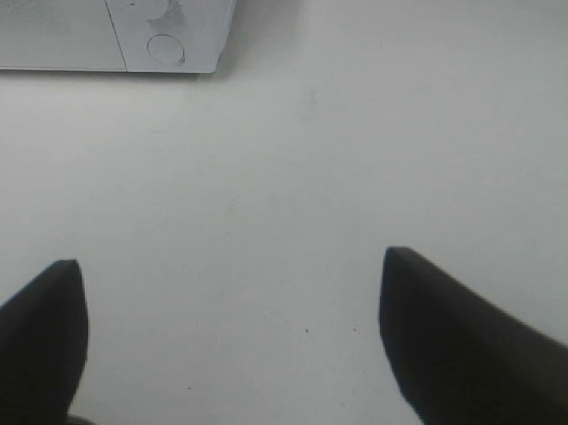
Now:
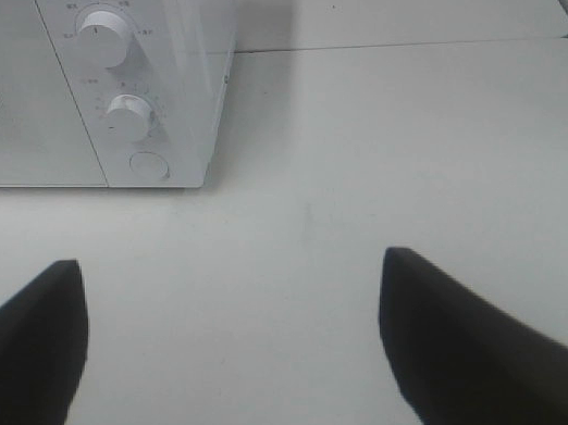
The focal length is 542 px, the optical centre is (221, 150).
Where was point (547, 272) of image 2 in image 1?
[529, 149]
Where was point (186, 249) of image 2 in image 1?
[198, 125]
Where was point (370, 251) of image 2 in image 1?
[367, 129]
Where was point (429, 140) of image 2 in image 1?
[430, 40]
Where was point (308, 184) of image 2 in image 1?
[313, 74]
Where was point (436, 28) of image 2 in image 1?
out of view
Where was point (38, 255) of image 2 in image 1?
[62, 126]
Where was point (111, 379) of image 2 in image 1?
[129, 222]
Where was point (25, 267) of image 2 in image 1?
[50, 135]
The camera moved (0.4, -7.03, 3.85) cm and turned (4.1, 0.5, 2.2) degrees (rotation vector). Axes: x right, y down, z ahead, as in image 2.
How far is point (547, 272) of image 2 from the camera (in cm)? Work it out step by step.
In image 1: (529, 149)
Lens distortion: small
Without the rotation = (529, 149) rotated by (-4.1, -0.5, -2.2) degrees = (524, 176)
Shift in y = 176 - 272 = -96 px
Pixels from centre = 176 - 150 = 26 px
Depth = (focal length * move down - pixels from centre * move ahead) / shift = (542 * (-7.03) - 26 * 3.85) / (-96) = (-3810.26 - 100.1) / (-96) = -3910.36 / (-96) = 40.7 cm
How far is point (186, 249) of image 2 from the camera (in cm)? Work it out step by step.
In image 1: (198, 125)
Lens distortion: small
Without the rotation = (198, 125) rotated by (-4.1, -0.5, -2.2) degrees = (193, 165)
Shift in y = 165 - 249 = -84 px
Pixels from centre = 165 - 150 = 15 px
Depth = (focal length * move down - pixels from centre * move ahead) / shift = (542 * (-7.03) - 15 * 3.85) / (-84) = (-3810.26 - 57.75) / (-84) = -3868.01 / (-84) = 46.0 cm
